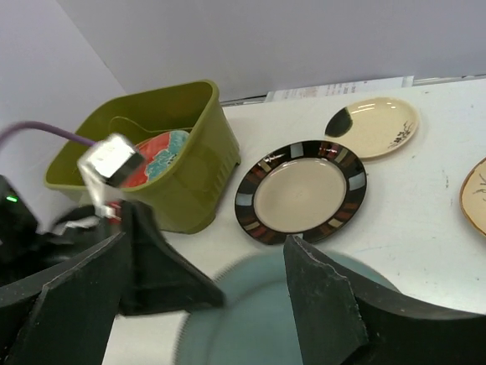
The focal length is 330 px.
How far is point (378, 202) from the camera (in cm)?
49.5
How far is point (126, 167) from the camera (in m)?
0.30
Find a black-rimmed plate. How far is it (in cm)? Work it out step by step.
Pixel: (306, 189)
Endpoints: (235, 196), (365, 188)
Span in pixels = sqrt((365 - 235)^2 + (196 - 188)^2) = 130 px
True span: about 21.9 cm
Distance = focal length * true span / span in pixels = 330 * 21.9 / 130 = 55.6 cm
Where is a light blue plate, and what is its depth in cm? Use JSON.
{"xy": [239, 356], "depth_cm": 27.9}
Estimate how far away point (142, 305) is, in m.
0.28
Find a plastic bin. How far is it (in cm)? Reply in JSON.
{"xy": [183, 196], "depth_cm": 54.9}
